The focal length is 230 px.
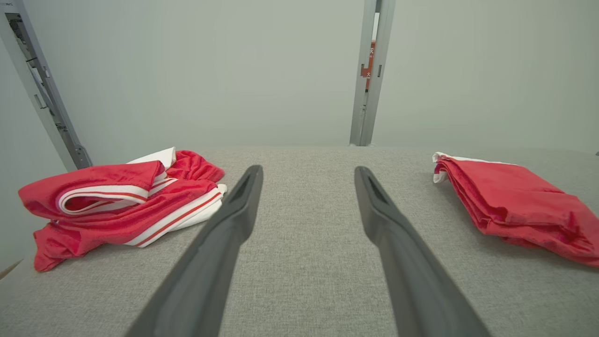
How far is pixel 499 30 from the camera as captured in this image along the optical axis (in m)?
0.622

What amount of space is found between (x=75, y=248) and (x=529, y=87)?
1139 millimetres

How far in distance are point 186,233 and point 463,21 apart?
83.4 cm

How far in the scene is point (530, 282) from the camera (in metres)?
0.208

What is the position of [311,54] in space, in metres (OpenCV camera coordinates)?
(0.036, -0.310, 0.657)

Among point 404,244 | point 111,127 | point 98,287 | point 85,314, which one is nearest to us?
point 404,244

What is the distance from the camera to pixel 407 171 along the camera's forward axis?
37.9 cm

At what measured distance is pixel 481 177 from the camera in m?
0.279

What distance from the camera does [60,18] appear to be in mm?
594

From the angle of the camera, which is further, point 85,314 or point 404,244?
point 85,314

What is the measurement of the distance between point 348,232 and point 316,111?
1.753 feet

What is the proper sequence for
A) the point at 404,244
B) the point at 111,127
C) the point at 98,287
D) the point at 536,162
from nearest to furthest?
the point at 404,244 → the point at 98,287 → the point at 536,162 → the point at 111,127

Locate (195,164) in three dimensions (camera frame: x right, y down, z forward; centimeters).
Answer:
(-16.3, 0.3, 35.8)

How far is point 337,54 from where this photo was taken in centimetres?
65.6

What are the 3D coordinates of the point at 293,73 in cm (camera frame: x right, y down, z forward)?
(-1.7, -26.5, 68.0)

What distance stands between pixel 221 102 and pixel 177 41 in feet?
0.661

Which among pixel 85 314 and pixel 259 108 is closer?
pixel 85 314

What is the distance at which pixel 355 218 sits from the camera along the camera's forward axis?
280 millimetres

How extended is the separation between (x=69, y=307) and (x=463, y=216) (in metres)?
0.431

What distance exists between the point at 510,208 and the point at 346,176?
0.197 metres

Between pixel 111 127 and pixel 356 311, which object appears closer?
pixel 356 311

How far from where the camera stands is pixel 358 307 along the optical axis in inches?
7.68

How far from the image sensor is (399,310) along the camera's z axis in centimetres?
6.2
